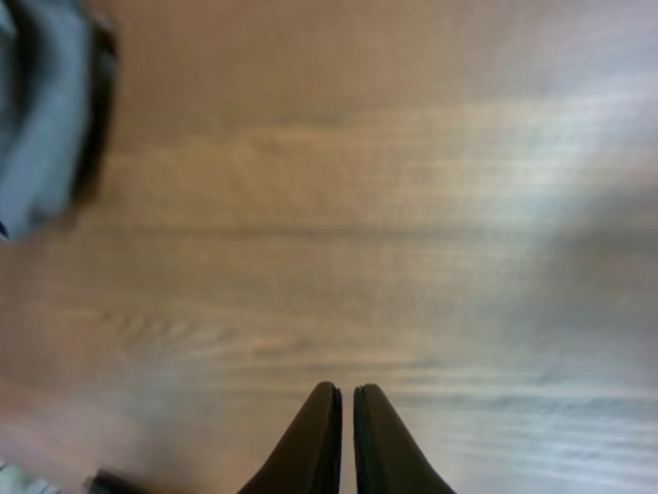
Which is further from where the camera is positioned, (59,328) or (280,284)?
(59,328)

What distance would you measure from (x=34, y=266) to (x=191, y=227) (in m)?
0.278

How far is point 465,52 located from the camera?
258mm

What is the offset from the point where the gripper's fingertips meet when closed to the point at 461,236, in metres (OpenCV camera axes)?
(0.080, -0.041, 0.181)

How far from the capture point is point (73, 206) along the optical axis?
1.591 feet

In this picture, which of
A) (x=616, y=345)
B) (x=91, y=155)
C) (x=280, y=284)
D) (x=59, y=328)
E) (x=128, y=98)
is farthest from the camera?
(x=59, y=328)

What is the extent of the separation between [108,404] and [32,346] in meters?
0.158

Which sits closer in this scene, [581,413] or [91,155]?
[581,413]

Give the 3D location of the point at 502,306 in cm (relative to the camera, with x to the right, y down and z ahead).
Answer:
(10.7, 3.7, 26.9)

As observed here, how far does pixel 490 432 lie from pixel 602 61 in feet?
0.754

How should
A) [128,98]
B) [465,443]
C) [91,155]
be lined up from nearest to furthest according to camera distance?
[465,443]
[128,98]
[91,155]

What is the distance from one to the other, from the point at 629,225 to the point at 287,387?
10.67 inches

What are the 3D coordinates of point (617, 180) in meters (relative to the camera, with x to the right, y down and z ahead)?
(0.153, -0.035, 0.228)

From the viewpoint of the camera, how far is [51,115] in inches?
15.49

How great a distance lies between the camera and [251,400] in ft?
1.287

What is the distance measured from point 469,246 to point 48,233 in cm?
47.6

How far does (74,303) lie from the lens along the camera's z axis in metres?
0.512

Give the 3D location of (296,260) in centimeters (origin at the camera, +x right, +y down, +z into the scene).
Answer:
(-2.4, 1.0, 34.4)

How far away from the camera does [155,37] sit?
38.5 centimetres

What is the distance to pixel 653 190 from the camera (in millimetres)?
221

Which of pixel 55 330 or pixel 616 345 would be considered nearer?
pixel 616 345

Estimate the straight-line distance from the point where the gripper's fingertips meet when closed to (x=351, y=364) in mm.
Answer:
244

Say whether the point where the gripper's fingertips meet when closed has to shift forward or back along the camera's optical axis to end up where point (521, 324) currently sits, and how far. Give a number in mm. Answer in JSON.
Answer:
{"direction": "forward", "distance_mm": 170}

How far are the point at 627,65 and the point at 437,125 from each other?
0.102 m

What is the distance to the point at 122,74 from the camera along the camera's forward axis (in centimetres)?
41.4

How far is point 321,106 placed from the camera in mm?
313

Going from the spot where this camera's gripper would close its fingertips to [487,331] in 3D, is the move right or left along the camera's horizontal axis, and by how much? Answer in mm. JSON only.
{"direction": "right", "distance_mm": 97}
